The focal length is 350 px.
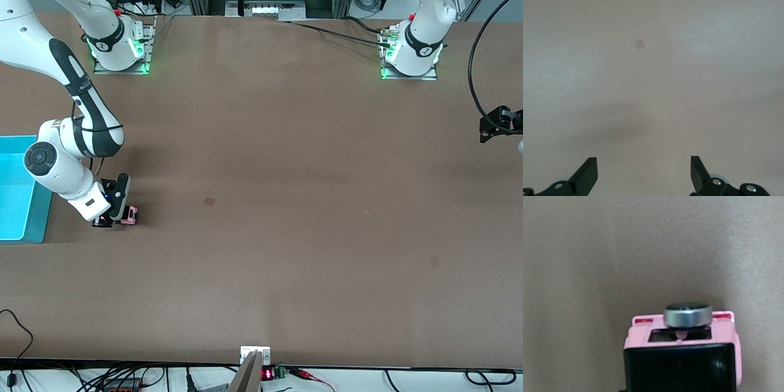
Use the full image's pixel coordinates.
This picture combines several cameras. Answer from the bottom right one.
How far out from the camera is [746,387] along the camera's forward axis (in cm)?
18.2

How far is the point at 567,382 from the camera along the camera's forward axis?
7.59 inches

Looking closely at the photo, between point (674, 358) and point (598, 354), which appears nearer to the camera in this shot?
point (674, 358)

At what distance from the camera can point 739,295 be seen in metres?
0.179

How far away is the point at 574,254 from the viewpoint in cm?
18.7

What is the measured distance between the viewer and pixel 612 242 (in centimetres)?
18.4

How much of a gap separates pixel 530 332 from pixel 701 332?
3.82 inches

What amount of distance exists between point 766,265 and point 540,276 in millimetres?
118

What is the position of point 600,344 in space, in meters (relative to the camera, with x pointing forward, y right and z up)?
(0.189, -0.027, -0.026)

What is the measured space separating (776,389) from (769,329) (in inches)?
1.31

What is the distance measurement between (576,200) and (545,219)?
1.8cm

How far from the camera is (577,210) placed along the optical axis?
0.606 feet

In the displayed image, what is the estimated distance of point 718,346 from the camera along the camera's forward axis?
0.428 ft

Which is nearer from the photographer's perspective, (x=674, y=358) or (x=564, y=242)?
(x=674, y=358)

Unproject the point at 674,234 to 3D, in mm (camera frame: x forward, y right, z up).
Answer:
(180, 11, 31)

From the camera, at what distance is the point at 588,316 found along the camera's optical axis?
18.9 centimetres
